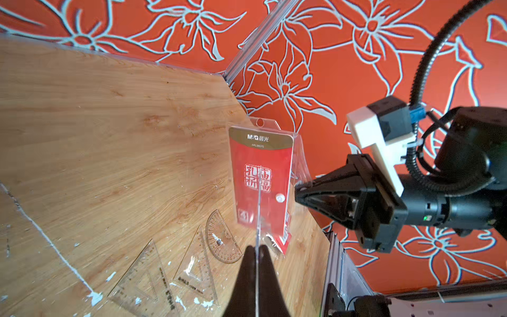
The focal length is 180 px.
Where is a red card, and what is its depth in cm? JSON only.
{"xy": [261, 150], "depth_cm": 20.0}
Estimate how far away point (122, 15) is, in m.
0.349
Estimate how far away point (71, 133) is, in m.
0.256
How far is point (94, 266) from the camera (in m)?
0.208
